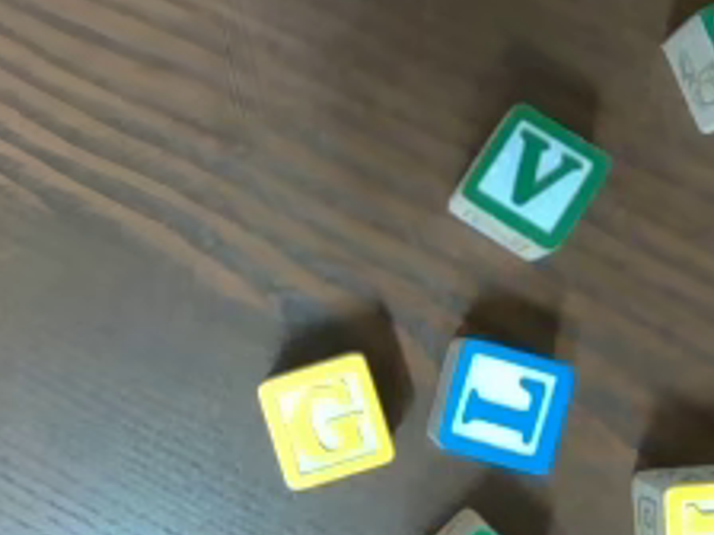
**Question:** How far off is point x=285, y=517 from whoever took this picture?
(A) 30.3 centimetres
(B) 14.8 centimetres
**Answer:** A

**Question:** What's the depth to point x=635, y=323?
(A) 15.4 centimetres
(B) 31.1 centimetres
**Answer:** B

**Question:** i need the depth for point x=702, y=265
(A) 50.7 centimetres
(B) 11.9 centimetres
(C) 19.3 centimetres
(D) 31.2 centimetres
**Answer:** D

